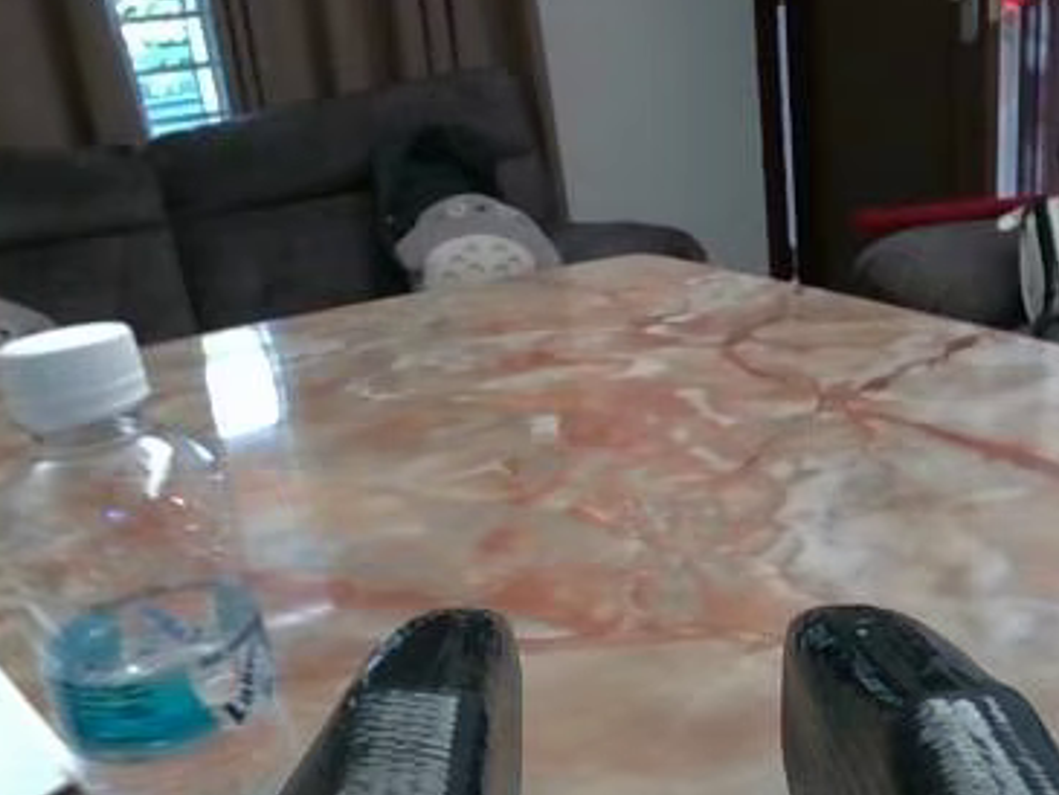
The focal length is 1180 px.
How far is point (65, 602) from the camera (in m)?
0.25
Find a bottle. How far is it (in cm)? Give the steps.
Pixel: (158, 665)
Edge pixels: (33, 633), (241, 580)
Span in pixels = sqrt((241 - 33)^2 + (633 - 580)^2) = 215 px
Actual span: about 4.6 cm
Depth = focal length * actual span / span in pixels = 1180 * 4.6 / 215 = 25.2 cm
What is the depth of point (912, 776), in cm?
7.3
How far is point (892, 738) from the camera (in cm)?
7.5
